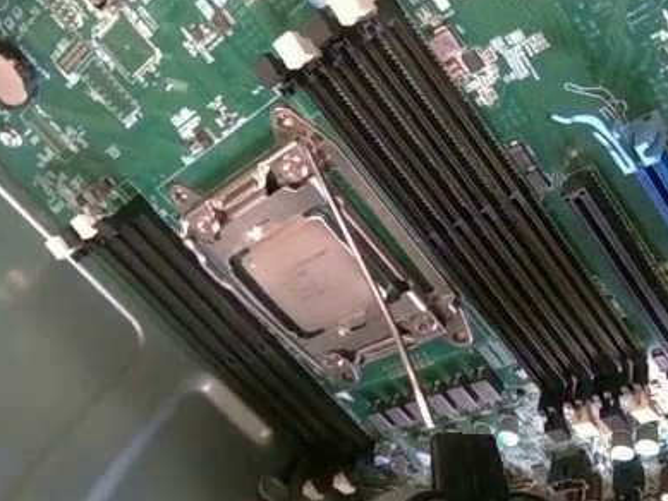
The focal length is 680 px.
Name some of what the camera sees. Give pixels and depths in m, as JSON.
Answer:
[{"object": "board", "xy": [407, 388], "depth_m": 0.259}, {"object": "grey case wall", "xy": [12, 409], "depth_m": 0.243}, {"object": "thin metal locking lever", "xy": [388, 319], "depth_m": 0.230}, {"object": "cpu cover", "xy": [237, 210], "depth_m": 0.231}]

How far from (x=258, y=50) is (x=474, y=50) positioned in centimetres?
6.3

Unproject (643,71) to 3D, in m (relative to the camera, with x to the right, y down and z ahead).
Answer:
(0.076, -0.044, 0.159)

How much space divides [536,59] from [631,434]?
0.138m

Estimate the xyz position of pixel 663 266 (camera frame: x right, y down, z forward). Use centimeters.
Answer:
(9.6, 0.5, 18.7)

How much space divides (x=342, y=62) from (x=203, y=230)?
87mm

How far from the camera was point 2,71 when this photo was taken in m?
0.235

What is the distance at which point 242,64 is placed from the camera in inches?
8.01

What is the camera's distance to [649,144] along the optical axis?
0.516 ft

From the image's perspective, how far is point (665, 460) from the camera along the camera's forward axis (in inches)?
9.08

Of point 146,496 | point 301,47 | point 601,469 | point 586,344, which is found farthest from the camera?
point 146,496

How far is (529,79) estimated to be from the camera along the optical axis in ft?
0.565

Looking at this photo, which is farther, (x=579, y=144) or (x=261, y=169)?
(x=261, y=169)

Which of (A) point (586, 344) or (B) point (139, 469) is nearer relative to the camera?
(A) point (586, 344)

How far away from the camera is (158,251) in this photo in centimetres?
26.0

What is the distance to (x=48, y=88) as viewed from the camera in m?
0.239

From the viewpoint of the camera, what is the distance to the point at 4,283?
0.848 ft

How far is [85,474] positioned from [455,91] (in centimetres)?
18.8
